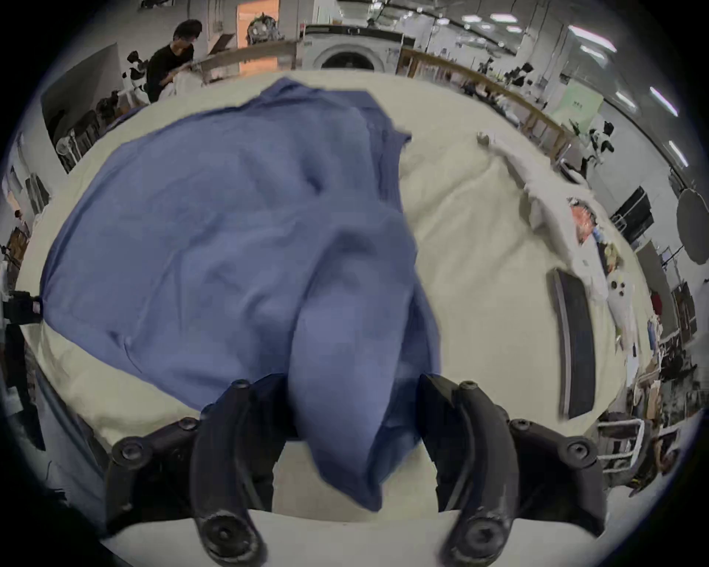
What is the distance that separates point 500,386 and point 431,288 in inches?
3.72

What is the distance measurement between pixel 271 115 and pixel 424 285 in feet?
1.14

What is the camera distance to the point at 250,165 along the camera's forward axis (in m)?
0.19

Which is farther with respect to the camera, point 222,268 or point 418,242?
point 222,268

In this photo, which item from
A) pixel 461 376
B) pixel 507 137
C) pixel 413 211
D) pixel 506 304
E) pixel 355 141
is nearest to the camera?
pixel 461 376

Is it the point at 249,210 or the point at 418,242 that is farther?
the point at 249,210

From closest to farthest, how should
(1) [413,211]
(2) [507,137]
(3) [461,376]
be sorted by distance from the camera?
(3) [461,376]
(1) [413,211]
(2) [507,137]

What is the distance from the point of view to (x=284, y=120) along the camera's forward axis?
0.791 ft

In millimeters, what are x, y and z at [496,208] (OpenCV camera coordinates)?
(164, -87, 197)

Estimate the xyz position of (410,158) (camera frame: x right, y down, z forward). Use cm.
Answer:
(6.7, -15.1, 21.9)

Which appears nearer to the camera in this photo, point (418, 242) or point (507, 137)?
point (418, 242)

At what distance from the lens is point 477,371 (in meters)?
0.12

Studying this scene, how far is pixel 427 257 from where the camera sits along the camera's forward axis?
0.16m

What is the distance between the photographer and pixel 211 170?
0.19m

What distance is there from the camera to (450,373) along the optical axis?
12.8cm

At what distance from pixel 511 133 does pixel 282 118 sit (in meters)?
0.65

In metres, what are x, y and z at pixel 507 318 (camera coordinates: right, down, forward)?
(0.126, 0.029, 0.142)

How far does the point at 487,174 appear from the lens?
0.748 ft

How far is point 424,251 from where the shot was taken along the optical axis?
160 millimetres

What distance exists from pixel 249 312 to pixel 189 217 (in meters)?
0.12

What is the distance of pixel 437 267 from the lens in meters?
0.15

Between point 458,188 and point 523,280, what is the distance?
4.78 inches

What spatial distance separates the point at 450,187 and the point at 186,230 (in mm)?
281
